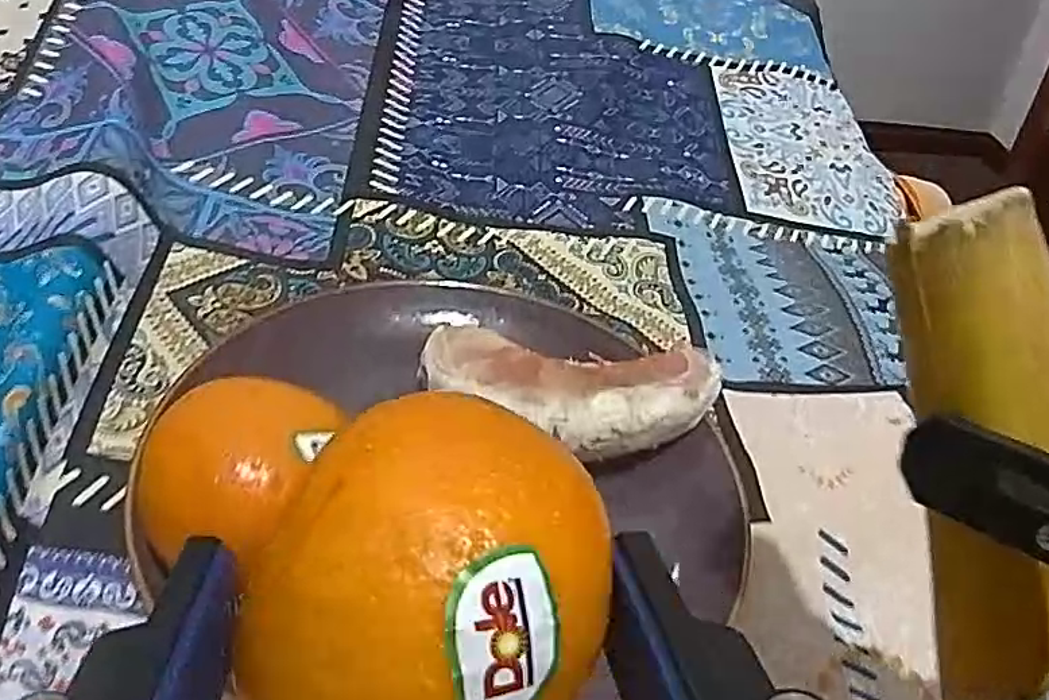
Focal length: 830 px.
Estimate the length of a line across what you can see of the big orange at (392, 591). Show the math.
Physical span ≈ 4.3 cm
Edge pixels: (277, 529), (576, 691)
Span in pixels = √((576 − 277)² + (691 − 529)²) = 340 px
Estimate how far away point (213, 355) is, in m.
0.287
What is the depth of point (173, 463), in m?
0.206
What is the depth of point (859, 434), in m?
0.311
